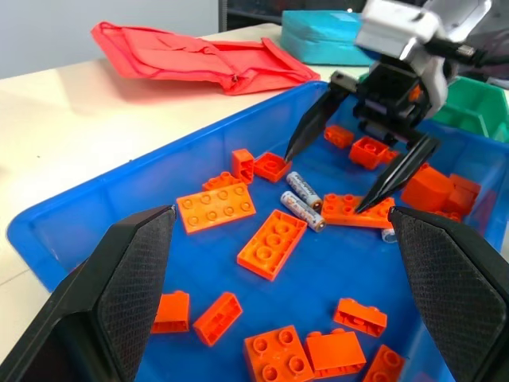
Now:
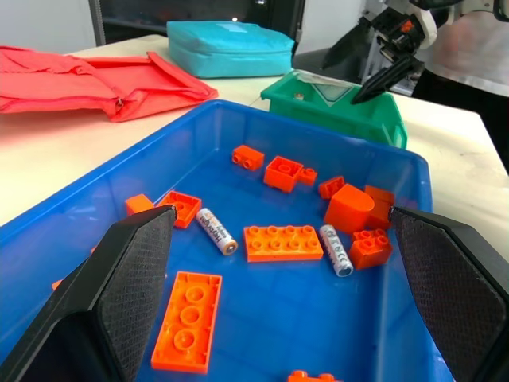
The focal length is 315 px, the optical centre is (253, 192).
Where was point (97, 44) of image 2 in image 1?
[219, 30]
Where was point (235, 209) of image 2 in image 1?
[319, 175]
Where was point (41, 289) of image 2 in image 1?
[169, 202]
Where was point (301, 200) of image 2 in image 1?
hidden
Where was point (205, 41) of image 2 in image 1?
[315, 29]
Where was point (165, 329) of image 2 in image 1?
[253, 243]
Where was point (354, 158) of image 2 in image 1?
[443, 146]
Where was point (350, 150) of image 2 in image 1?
[440, 137]
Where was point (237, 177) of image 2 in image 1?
[325, 151]
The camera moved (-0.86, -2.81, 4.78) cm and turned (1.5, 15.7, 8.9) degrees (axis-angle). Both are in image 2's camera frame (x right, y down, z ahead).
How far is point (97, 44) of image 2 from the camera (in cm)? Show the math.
Match in image 1: (219, 30)
Lens distortion: small
Without the rotation = (219, 30) rotated by (-1.5, -15.7, -8.9) degrees = (101, 42)
Parallax in x = 101 - 97 = 4 px, too small to triangulate
Estimated depth ~ 85.9 cm
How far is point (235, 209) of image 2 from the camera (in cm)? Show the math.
Match in image 1: (319, 175)
Lens distortion: small
Without the rotation = (319, 175) rotated by (-1.5, -15.7, -8.9) degrees = (229, 180)
Parallax in y = 180 - 209 = -29 px
Pixels from centre = 180 - 192 = -12 px
Depth = (focal length * move down - pixels from centre * move ahead) / parallax = (315 * (-2.81) - (-12) * 4.78) / (-29) = (-885.15 - (-57.36)) / (-29) = -827.79 / (-29) = 28.5 cm
